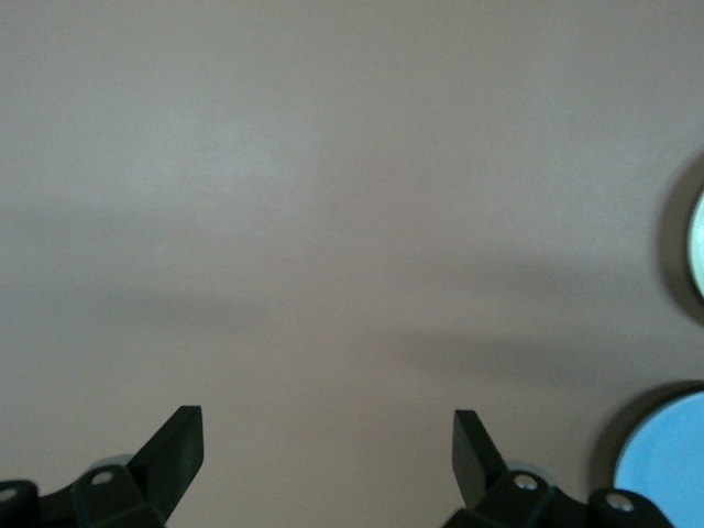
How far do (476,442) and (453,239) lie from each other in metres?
0.285

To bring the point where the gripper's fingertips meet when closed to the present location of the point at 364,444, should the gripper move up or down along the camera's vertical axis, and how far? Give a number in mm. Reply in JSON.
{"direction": "down", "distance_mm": 115}

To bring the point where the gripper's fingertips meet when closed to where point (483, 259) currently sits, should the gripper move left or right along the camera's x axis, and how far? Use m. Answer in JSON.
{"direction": "right", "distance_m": 0.129}

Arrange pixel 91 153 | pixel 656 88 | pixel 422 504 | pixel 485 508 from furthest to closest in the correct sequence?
1. pixel 422 504
2. pixel 91 153
3. pixel 656 88
4. pixel 485 508

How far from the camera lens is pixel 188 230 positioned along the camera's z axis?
1.332ft

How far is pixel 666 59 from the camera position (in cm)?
36.3

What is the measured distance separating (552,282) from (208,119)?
1.156 feet

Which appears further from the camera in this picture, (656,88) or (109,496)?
(656,88)

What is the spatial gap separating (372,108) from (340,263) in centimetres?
14.3

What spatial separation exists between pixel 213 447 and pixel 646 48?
1.796 feet

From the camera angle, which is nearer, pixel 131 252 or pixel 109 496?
pixel 109 496

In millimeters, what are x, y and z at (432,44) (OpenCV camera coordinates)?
(68, -196, 371)

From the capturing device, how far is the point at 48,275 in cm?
41.9

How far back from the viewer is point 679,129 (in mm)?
370

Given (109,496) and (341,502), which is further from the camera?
(341,502)

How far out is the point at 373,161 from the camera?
0.388 meters

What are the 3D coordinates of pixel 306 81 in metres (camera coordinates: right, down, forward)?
(-0.044, -0.168, 0.381)

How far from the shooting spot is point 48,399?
43.8 cm

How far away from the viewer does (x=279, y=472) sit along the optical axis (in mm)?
436

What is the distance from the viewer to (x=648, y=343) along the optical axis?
397 millimetres

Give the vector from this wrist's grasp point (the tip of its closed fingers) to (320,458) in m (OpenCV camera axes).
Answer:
(-0.025, 0.130, 0.267)

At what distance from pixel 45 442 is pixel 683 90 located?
0.702m

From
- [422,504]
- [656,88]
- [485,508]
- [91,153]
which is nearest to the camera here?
[485,508]

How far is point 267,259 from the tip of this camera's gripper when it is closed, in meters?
0.262

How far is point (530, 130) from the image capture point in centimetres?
37.7

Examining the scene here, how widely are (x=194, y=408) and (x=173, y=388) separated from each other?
0.318 meters

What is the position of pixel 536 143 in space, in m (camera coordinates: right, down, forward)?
(0.161, -0.112, 0.378)
